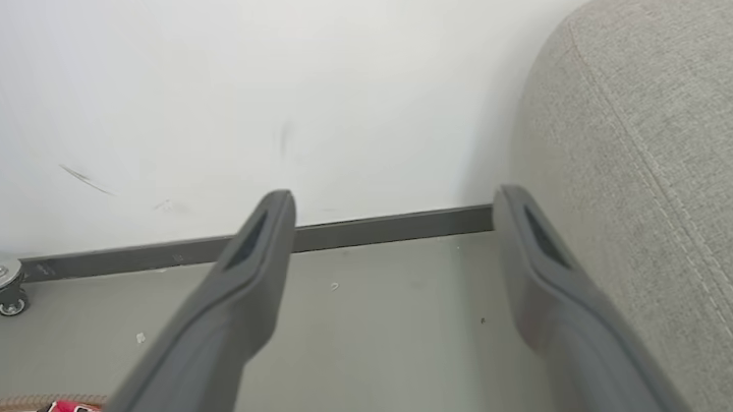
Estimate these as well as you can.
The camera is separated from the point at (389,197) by 60 cm.
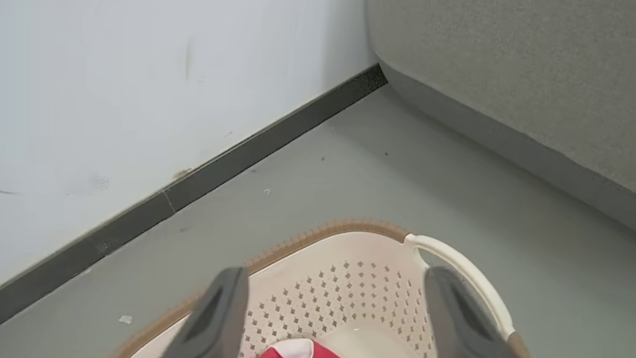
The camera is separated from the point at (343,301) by 43 cm.
